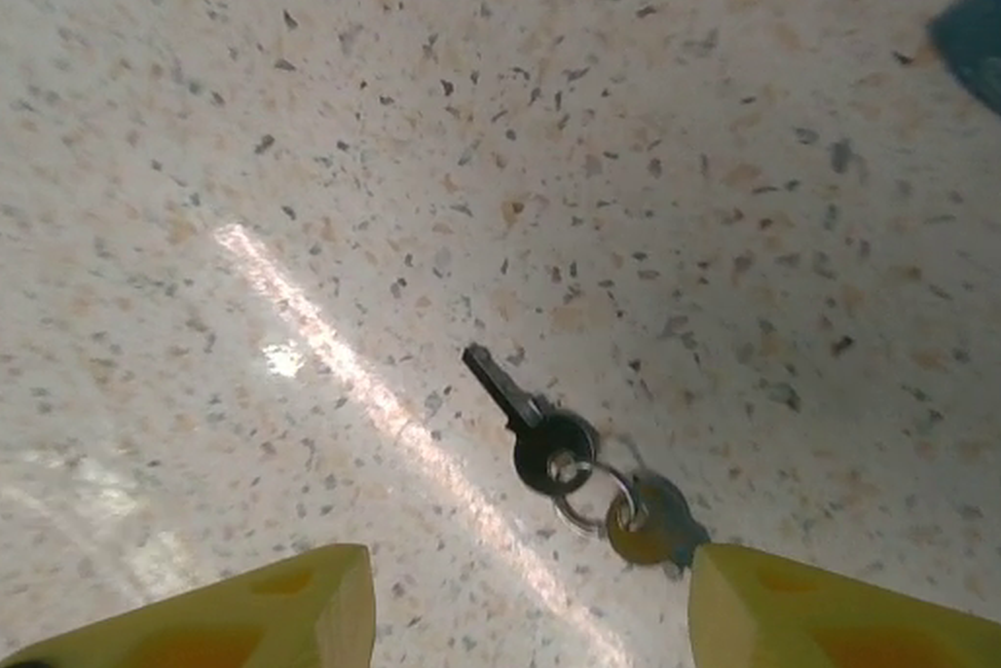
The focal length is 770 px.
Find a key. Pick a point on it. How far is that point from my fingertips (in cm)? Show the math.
Where the fingertips would meet: at (530, 581), depth ≈ 9.3 cm
Key: at (665, 534), depth ≈ 13.0 cm
Ahead = object depth − fingertip depth = 13.0 − 9.3 = 3.7 cm
Right of the fingertips ≈ 2.3 cm
Down from the fingertips ≈ 0.6 cm
Straight-line distance = √(ahead² + right² + down²) = √(3.7² + 2.3² + 0.6²) = 4.4 cm
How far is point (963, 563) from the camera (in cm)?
12.1
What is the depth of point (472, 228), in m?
0.13
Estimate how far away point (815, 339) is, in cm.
12.1
